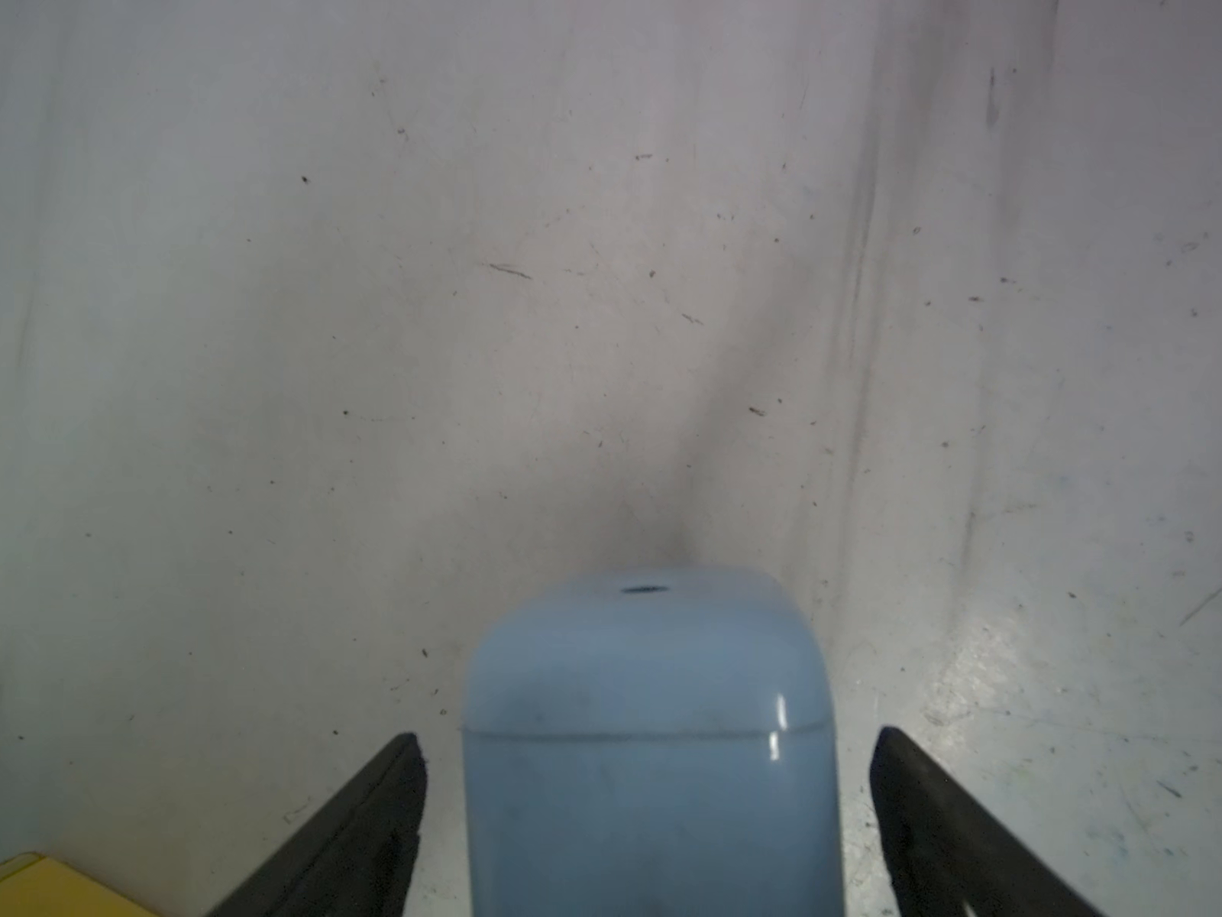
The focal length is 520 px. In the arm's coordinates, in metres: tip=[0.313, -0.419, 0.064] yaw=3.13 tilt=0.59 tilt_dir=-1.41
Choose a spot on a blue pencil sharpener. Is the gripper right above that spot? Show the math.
Blue pencil sharpener: at (645, 660)
Going straight down, the gripper lands at: (627, 752)
Offset right in the picture: about 0.006 m
Offset up in the picture: about 0.024 m
Picture right, in the arm's axes = (cos(yaw), sin(yaw)) = (cos(3.13), sin(3.13)) = (-1.000, 0.012)
Picture up, in the arm's axes = (-sin(yaw), cos(yaw)) = (-0.012, -1.000)
Move = offset right * picture right + offset up * picture up = 0.006 * (-1.000, 0.012) + 0.024 * (-0.012, -1.000) = (-0.006, -0.024) m
Target = tip + move = (0.313, -0.419) + (-0.006, -0.024) = (0.307, -0.443) m
Length of the move = sqrt((-0.006)^2 + (-0.024)^2) = 0.025 m
Lined up (within 0.02 m)? 0.025 >= 0.02, so no
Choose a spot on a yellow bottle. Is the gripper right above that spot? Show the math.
Yellow bottle: at (19, 885)
Going straight down, the gripper lands at: (627, 752)
Offset right in the picture: about -0.177 m
Offset up in the picture: about -0.054 m
Picture right, in the arm's axes = (cos(yaw), sin(yaw)) = (cos(3.13), sin(3.13)) = (-1.000, 0.012)
Picture up, in the arm's axes = (-sin(yaw), cos(yaw)) = (-0.012, -1.000)
Move = offset right * picture right + offset up * picture up = -0.177 * (-1.000, 0.012) + (-0.054) * (-0.012, -1.000) = (0.178, 0.052) m
Target = tip + move = (0.313, -0.419) + (0.178, 0.052) = (0.491, -0.367) m
Length of the move = sqrt(0.178^2 + 0.052^2) = 0.185 m
Lined up (within 0.02 m)? 0.185 >= 0.02, so no
